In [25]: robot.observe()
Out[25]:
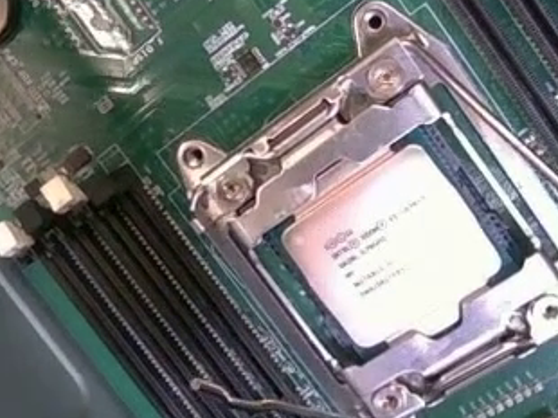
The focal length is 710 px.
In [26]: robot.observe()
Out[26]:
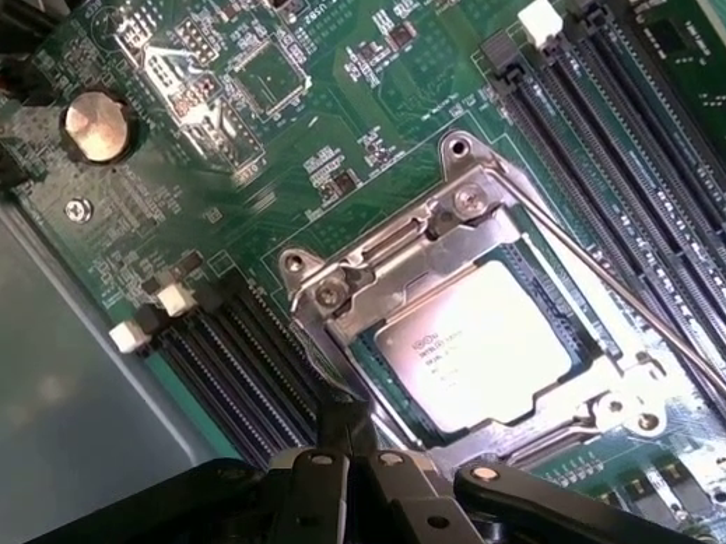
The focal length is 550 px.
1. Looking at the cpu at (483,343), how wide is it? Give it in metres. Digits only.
0.043
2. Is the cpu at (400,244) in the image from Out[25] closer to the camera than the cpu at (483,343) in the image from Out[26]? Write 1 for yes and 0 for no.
0
